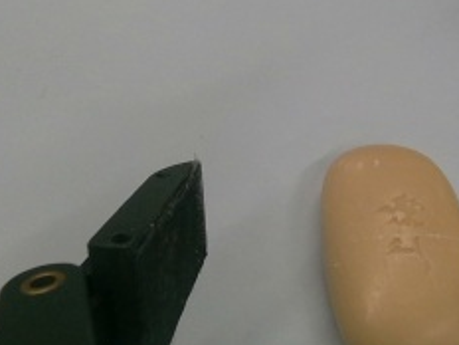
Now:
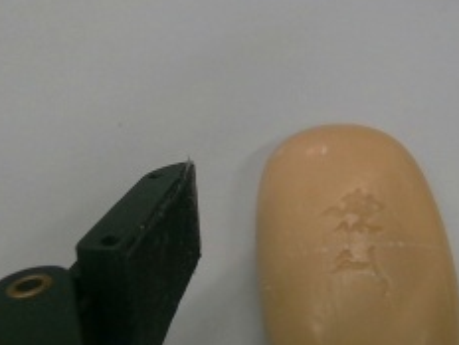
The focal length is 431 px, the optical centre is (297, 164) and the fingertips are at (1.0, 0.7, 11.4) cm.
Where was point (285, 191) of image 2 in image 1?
[347, 193]
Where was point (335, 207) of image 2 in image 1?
[387, 206]
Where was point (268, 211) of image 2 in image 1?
[333, 207]
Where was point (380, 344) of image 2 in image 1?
[425, 308]
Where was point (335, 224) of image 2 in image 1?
[388, 219]
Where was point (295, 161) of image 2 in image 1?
[353, 170]
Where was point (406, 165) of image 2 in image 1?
[439, 177]
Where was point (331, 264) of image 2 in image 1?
[386, 248]
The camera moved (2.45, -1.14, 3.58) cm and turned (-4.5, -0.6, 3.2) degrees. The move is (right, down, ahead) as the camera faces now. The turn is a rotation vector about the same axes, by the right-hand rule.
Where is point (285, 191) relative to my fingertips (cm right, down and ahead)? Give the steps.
Same point in image 1: (347, 193)
Lens distortion: small
Without the rotation = (347, 193) rotated by (4.5, 0.6, -3.2) degrees = (352, 156)
Shift in x = 352 - 285 = 67 px
Pixels from centre = 352 - 297 = 55 px
Depth = (focal length · move right - pixels from centre · move ahead) / shift = (431 · 2.45 - 55 · 3.58) / 67 = (1055.95 - 196.9) / 67 = 859.05 / 67 = 12.8 cm
Right of the camera = (x - centre x) · depth / focal length = (285 - 297) · 12.8 / 431 = -0.4 cm
Down from the camera = (y - centre y) · depth / focal length = (191 - 164) · 12.8 / 431 = 0.8 cm
From the fingertips = (right, down, depth) - fingertips = (-0.4, 0.8, 12.8) - (1.0, 0.7, 11.4) = (-1.4, 0.1, 1.4) cm
Between the fingers? maybe
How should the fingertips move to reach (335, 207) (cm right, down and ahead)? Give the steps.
Same point in image 1: (387, 206)
Lens distortion: small
Without the rotation = (387, 206) rotated by (4.5, 0.6, -3.2) degrees = (393, 167)
Shift in x = 393 - 335 = 58 px
Pixels from centre = 393 - 297 = 96 px
Depth = (focal length · move right - pixels from centre · move ahead) / shift = (431 · 2.45 - 96 · 3.58) / 58 = (1055.95 - 343.68) / 58 = 712.27 / 58 = 12.3 cm
Right of the camera = (x - centre x) · depth / focal length = (335 - 297) · 12.3 / 431 = 1.1 cm
Down from the camera = (y - centre y) · depth / focal length = (207 - 164) · 12.3 / 431 = 1.2 cm
From the fingertips = (right, down, depth) - fingertips = (1.1, 1.2, 12.3) - (1.0, 0.7, 11.4) = (0.1, 0.5, 0.9) cm
Between the fingers? maybe
